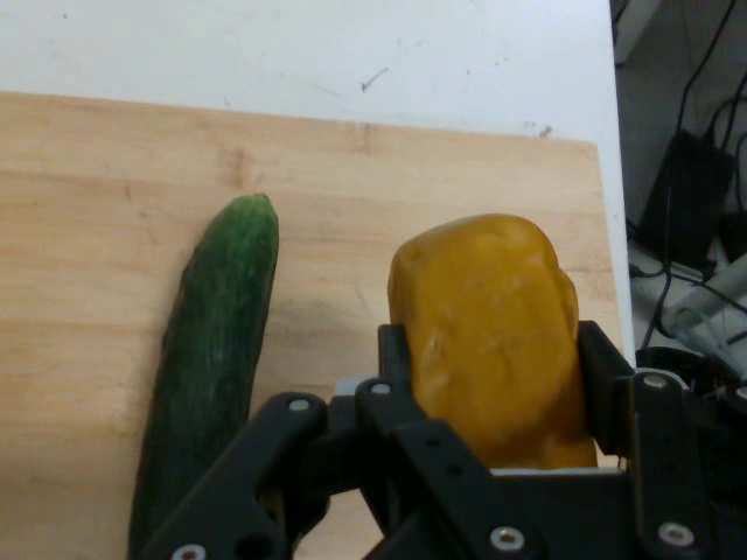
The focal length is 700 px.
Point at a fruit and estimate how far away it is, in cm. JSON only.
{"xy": [490, 322], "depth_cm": 17.8}
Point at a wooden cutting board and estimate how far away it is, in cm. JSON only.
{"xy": [106, 187], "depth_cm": 33.9}
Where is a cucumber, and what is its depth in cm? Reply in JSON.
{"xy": [215, 338], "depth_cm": 27.9}
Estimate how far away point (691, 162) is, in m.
1.143
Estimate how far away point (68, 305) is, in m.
0.312
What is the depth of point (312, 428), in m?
0.136
